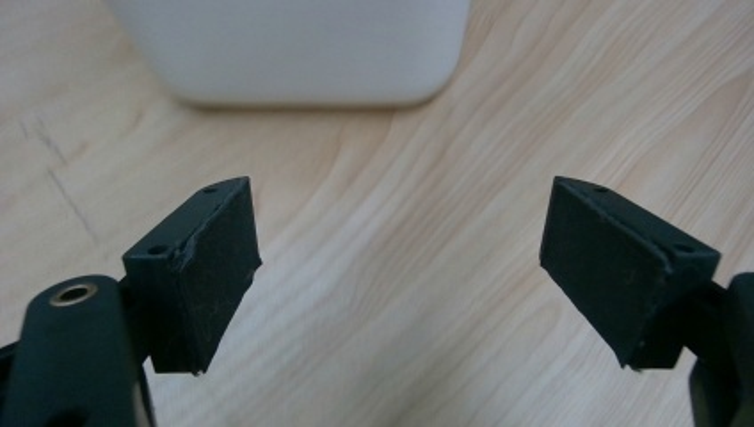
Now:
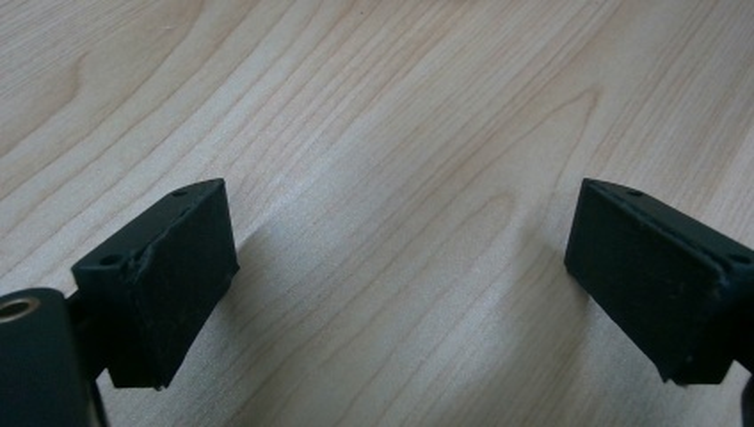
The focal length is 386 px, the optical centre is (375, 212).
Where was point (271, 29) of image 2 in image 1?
[385, 173]
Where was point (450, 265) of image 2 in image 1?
[518, 356]
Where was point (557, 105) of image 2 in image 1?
hidden
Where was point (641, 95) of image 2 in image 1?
hidden
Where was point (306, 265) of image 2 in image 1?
[417, 349]
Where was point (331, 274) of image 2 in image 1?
[434, 356]
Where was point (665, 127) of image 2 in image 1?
hidden
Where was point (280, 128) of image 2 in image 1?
[395, 247]
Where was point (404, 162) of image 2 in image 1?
[483, 277]
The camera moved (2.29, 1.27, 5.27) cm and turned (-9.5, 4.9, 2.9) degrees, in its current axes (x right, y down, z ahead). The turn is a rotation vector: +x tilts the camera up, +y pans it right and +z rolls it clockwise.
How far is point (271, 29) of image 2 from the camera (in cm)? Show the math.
In image 1: (385, 173)
Lens distortion: small
With the camera's turn undone = (385, 173) rotated by (9.5, -4.9, -2.9) degrees = (348, 107)
Parallax in y = 107 - 29 = 78 px
Pixels from centre = 107 - 212 = -105 px
Depth = (focal length · move down - pixels from centre · move ahead) / parallax = (386 · 1.27 - (-105) · 5.27) / 78 = (490.22 - (-553.35)) / 78 = 1043.57 / 78 = 13.4 cm
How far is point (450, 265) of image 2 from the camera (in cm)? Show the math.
In image 1: (518, 356)
Lens distortion: small
With the camera's turn undone = (518, 356) rotated by (9.5, -4.9, -2.9) degrees = (481, 278)
Parallax in x = 481 - 450 = 31 px
Pixels from centre = 481 - 375 = 106 px
Depth = (focal length · move right - pixels from centre · move ahead) / parallax = (386 · 2.29 - 106 · 5.27) / 31 = (883.94 - 558.62) / 31 = 325.32 / 31 = 10.5 cm
